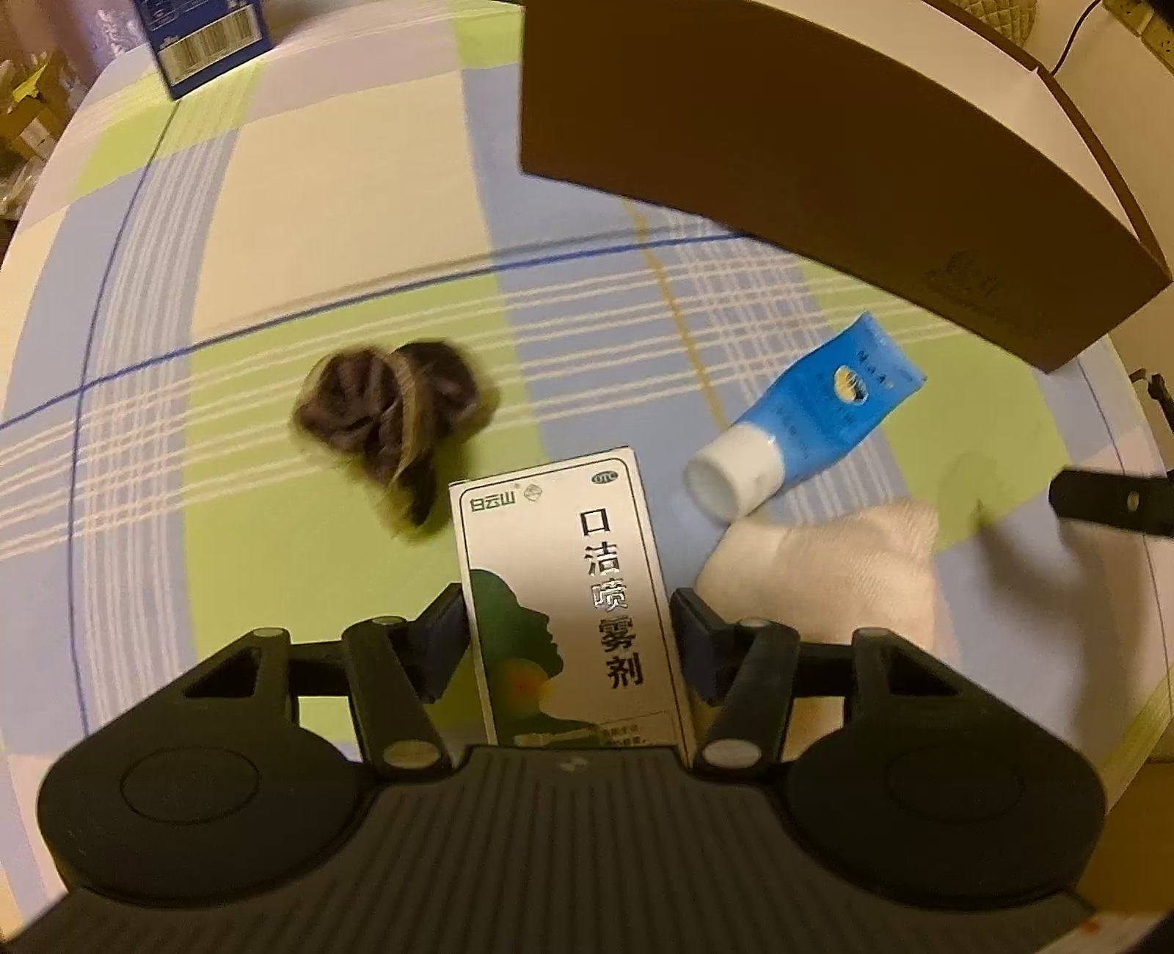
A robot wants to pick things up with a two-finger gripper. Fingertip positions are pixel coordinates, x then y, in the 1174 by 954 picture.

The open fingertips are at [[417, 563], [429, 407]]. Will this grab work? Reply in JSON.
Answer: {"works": false, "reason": "finger_hits_object"}

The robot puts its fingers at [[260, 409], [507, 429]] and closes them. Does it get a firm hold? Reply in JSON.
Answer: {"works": true}

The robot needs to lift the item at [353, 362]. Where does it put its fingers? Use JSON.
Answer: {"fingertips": [[285, 409], [476, 456]]}

